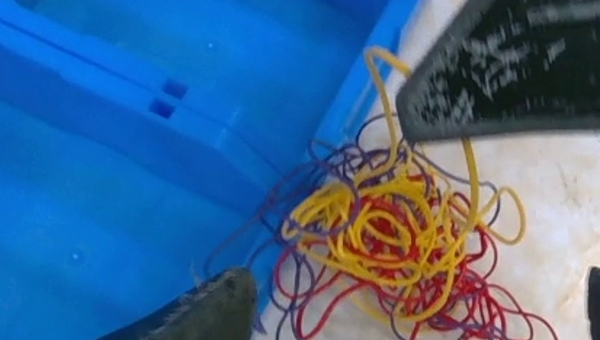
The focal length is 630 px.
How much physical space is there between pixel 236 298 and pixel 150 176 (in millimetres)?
269

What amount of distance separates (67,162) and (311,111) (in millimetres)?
147

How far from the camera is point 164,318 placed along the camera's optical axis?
11.1cm

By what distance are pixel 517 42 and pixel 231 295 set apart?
77mm

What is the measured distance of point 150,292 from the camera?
14.70 inches

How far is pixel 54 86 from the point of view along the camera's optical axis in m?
0.332

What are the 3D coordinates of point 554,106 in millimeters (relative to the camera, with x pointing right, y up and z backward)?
(51, 13, -120)

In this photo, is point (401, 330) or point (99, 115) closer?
point (99, 115)

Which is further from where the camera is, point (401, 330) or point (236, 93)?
point (236, 93)

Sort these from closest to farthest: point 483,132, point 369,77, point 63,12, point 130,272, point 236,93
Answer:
point 483,132 → point 369,77 → point 130,272 → point 236,93 → point 63,12

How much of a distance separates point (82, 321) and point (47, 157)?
0.101 meters

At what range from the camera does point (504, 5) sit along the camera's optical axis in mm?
115

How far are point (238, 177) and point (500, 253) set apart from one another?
16.8cm

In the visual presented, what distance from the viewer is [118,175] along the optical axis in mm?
397

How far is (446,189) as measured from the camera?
14.85 inches

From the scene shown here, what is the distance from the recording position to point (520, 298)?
0.357 metres

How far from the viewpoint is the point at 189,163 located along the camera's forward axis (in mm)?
330

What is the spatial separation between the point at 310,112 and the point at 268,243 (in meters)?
0.112

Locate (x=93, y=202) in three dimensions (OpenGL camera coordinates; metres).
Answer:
(-0.117, -0.020, -0.393)

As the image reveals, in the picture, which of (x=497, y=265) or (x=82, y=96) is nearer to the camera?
(x=82, y=96)

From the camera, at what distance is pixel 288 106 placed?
40.6cm

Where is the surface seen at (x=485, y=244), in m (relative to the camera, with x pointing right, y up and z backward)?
(0.111, -0.045, -0.362)

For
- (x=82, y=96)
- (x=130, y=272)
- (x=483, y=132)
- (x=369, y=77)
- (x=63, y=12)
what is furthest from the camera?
(x=63, y=12)
